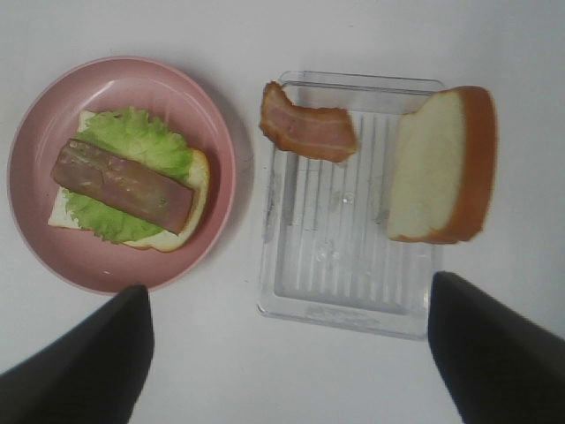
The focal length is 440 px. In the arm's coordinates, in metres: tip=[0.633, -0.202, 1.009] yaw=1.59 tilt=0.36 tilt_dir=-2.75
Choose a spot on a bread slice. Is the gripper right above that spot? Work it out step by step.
Bread slice: pixel (446, 146)
Going straight down, the gripper lands at: (317, 222)
Gap right in the image ≈ 0.081 m
Gap up in the image ≈ 0.057 m
Image right, in the arm's axes = (cos(yaw), sin(yaw)) = (cos(1.59), sin(1.59)) = (-0.019, 1.000)
Image up, in the arm's axes = (-sin(yaw), cos(yaw)) = (-1.000, -0.019)
Move = gap right × image right + gap up × image up = 0.081 × (-0.019, 1.000) + 0.057 × (-1.000, -0.019) = (-0.059, 0.080) m
Goal = tip + move = (0.633, -0.202) + (-0.059, 0.080) = (0.574, -0.122) m
Distance to move = √((-0.059)² + 0.080²) = 0.099 m
Lined up (within 0.02 m)? 0.099 ≥ 0.02, so no
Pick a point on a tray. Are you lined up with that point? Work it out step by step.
Tray: pixel (332, 268)
Going straight down, the gripper lands at: (317, 222)
Gap right in the image ≈ 0.013 m
Gap up in the image ≈ -0.039 m
Image right, in the arm's axes = (cos(yaw), sin(yaw)) = (cos(1.59), sin(1.59)) = (-0.019, 1.000)
Image up, in the arm's axes = (-sin(yaw), cos(yaw)) = (-1.000, -0.019)
Move = gap right × image right + gap up × image up = 0.013 × (-0.019, 1.000) + (-0.039) × (-1.000, -0.019) = (0.039, 0.014) m
Goal = tip + move = (0.633, -0.202) + (0.039, 0.014) = (0.672, -0.188) m
Distance to move = √(0.039² + 0.014²) = 0.041 m
Lined up (within 0.02 m)? 0.041 ≥ 0.02, so no
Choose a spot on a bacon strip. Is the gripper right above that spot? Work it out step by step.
Bacon strip: pixel (312, 132)
Going straight down, the gripper lands at: (317, 222)
Gap right in the image ≈ -0.004 m
Gap up in the image ≈ 0.080 m
Image right, in the arm's axes = (cos(yaw), sin(yaw)) = (cos(1.59), sin(1.59)) = (-0.019, 1.000)
Image up, in the arm's axes = (-sin(yaw), cos(yaw)) = (-1.000, -0.019)
Move = gap right × image right + gap up × image up = -0.004 × (-0.019, 1.000) + 0.080 × (-1.000, -0.019) = (-0.080, -0.006) m
Goal = tip + move = (0.633, -0.202) + (-0.080, -0.006) = (0.553, -0.208) m
Distance to move = √((-0.080)² + (-0.006)²) = 0.080 m
Lined up (within 0.02 m)? 0.080 ≥ 0.02, so no
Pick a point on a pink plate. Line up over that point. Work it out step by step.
Pink plate: pixel (110, 83)
Going straight down, the gripper lands at: (317, 222)
Gap right in the image ≈ -0.193 m
Gap up in the image ≈ 0.128 m
Image right, in the arm's axes = (cos(yaw), sin(yaw)) = (cos(1.59), sin(1.59)) = (-0.019, 1.000)
Image up, in the arm's axes = (-sin(yaw), cos(yaw)) = (-1.000, -0.019)
Move = gap right × image right + gap up × image up = -0.193 × (-0.019, 1.000) + 0.128 × (-1.000, -0.019) = (-0.124, -0.195) m
Goal = tip + move = (0.633, -0.202) + (-0.124, -0.195) = (0.509, -0.397) m
Distance to move = √((-0.124)² + (-0.195)²) = 0.231 m
Lined up before moving (within 0.02 m)? 0.231 ≥ 0.02, so no
